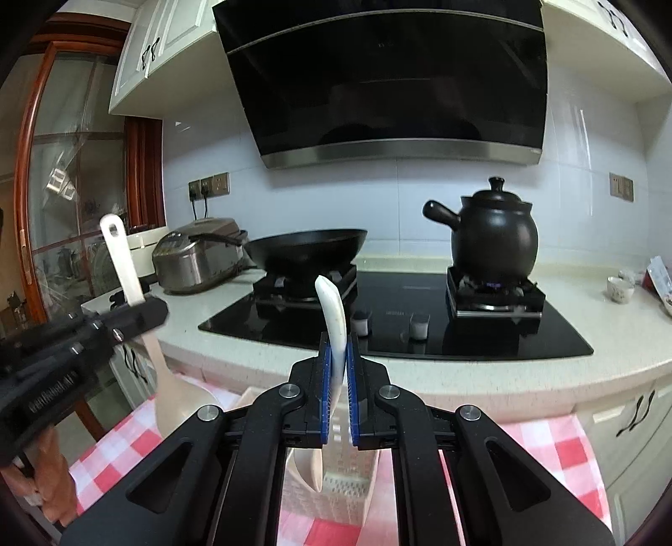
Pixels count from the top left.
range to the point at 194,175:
100.6 cm
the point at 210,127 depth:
91.6 cm
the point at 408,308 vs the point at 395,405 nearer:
the point at 395,405
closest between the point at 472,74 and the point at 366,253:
the point at 472,74
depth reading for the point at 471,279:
49.3 cm
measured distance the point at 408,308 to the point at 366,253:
38.9 cm
